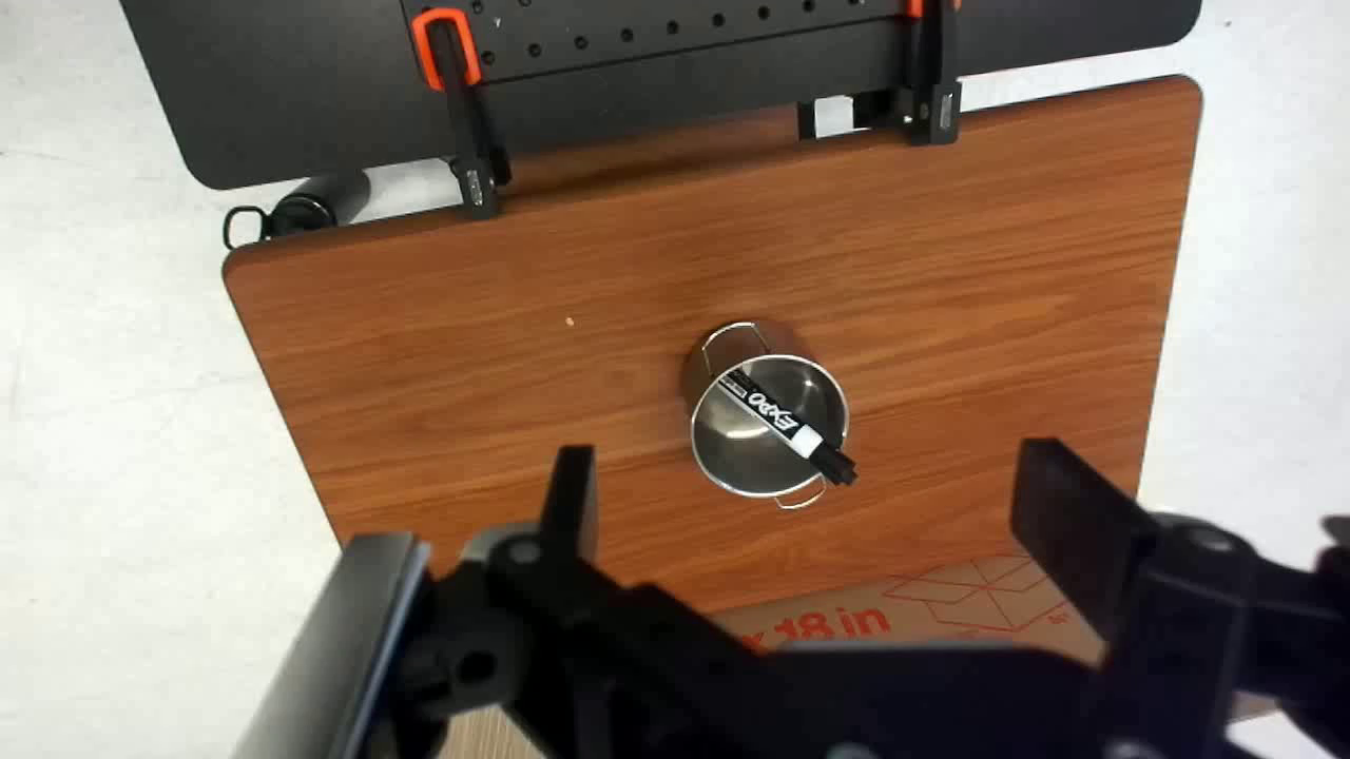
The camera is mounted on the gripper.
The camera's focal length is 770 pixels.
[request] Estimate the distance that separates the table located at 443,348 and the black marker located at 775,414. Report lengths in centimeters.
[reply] That's roughly 21.2cm.
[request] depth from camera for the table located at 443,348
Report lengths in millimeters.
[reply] Approximately 487mm.
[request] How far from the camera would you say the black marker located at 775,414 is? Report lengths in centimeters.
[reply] It's roughly 47.2cm from the lens.
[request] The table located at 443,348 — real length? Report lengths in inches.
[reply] Looks like 23.5in.
